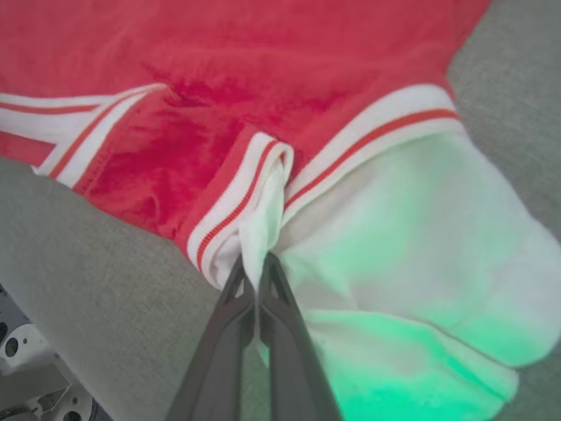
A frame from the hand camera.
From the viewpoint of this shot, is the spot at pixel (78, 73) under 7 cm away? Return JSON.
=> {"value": false}
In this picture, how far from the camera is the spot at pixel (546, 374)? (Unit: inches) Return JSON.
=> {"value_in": 4.4}
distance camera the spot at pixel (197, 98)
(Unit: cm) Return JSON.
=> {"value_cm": 13.7}
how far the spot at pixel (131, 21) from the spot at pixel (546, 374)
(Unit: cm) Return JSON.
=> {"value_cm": 24.8}
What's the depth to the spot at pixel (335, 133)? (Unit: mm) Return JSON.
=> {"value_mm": 114}
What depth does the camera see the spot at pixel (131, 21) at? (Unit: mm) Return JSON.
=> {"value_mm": 151}
